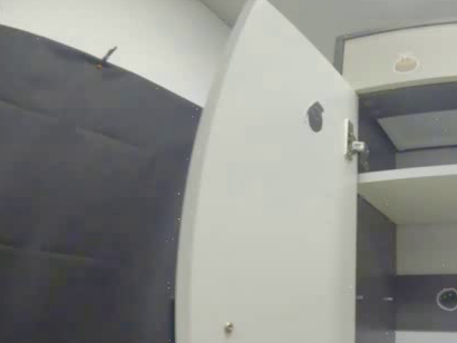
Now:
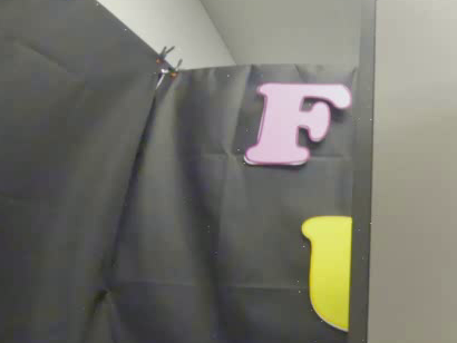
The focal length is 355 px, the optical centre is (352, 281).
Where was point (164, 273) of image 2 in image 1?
hidden
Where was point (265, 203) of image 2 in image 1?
hidden
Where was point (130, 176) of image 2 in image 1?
hidden
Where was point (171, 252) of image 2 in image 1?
hidden
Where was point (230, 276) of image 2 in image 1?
hidden
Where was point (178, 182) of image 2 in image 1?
hidden
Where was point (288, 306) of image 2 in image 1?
hidden
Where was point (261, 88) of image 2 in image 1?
hidden
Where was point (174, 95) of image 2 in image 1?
hidden
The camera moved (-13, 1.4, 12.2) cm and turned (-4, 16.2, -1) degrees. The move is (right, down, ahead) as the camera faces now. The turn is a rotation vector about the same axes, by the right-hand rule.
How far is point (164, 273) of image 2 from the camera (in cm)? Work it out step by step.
Match in image 1: hidden, so can't triangulate
Estimated depth ≈ 87.8 cm
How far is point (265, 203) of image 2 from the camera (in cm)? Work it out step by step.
Match in image 1: hidden, so can't triangulate
Estimated depth ≈ 94.1 cm
